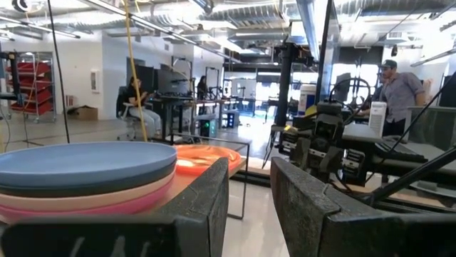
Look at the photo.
[request] How far in the gripper's pointing direction does the blue plate at (x=86, y=163) lie beyond the fingertips? Measure in millimetres.
[reply] Approx. 203 millimeters.
[request] How far are the fingers' ends from the translucent orange plate at (x=197, y=155)? Measure in millimetres.
[reply] Approx. 398 millimeters.
[request] Right or left: which way to slide the gripper toward the blue plate at (x=86, y=163)?
[reply] Left.
